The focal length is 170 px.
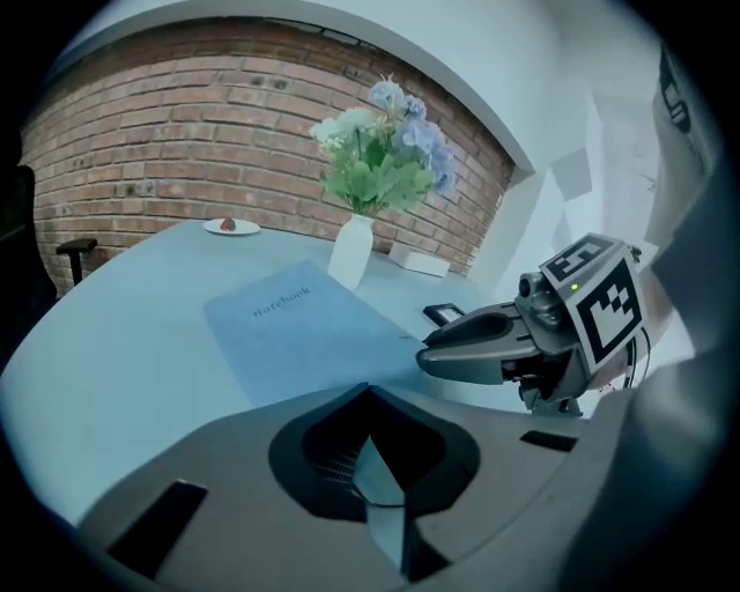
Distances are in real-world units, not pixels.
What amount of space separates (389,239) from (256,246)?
1.507 feet

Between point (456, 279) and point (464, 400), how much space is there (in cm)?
64.9

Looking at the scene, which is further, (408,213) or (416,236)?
(416,236)

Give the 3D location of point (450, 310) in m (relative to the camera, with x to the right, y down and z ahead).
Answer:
(0.174, 0.035, 0.359)

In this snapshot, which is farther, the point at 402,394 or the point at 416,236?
the point at 416,236

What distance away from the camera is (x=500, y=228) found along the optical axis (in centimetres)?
74.7

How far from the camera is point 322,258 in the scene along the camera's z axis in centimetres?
39.4

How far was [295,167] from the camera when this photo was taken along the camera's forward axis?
16.25 inches

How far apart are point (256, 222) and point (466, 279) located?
3.045 feet

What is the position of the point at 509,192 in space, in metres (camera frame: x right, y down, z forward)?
(0.725, -0.535, 0.687)

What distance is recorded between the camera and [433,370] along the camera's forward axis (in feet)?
0.461

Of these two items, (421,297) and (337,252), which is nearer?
(337,252)

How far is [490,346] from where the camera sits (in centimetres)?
11.6

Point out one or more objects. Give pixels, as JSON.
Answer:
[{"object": "tabletop", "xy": [110, 346]}]

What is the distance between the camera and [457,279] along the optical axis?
731 millimetres

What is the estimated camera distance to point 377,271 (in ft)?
1.459

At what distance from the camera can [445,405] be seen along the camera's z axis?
71 millimetres

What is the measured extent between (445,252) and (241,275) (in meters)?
0.802
